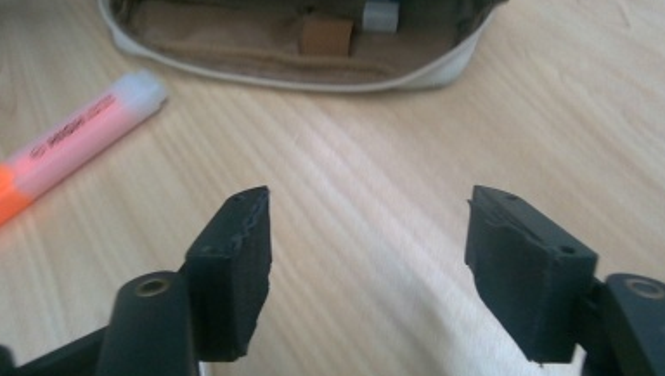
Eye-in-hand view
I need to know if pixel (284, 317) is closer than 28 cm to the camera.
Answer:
yep
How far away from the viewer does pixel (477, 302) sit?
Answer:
approximately 13.9 cm
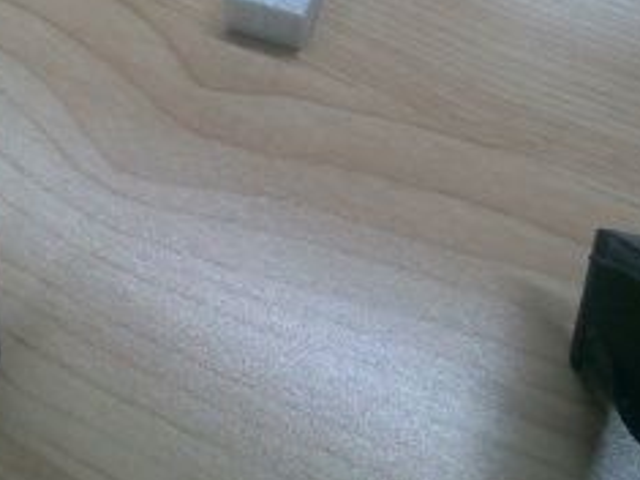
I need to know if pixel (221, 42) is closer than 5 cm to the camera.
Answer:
nope
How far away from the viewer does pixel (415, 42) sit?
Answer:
approximately 12.9 cm
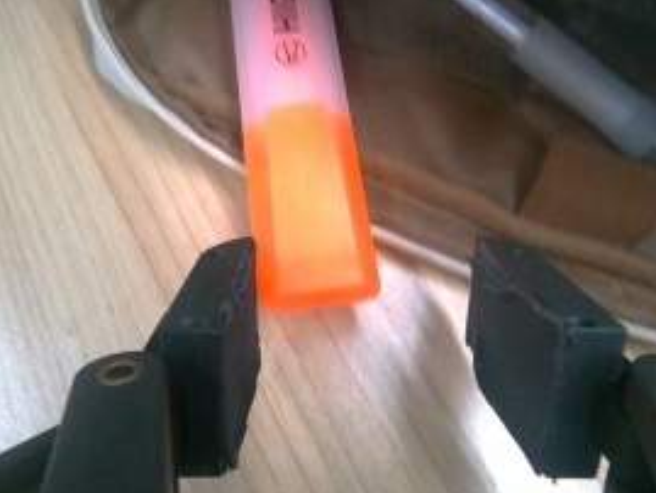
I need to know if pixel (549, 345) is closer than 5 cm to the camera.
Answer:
nope
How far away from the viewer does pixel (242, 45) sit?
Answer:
approximately 12.0 cm
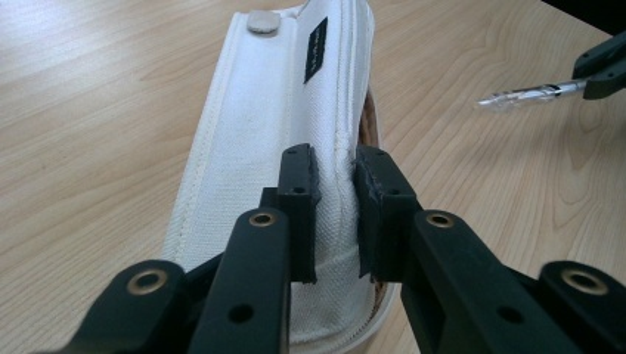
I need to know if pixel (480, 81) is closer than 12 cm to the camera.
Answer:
nope
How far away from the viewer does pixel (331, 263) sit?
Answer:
approximately 9.9 cm
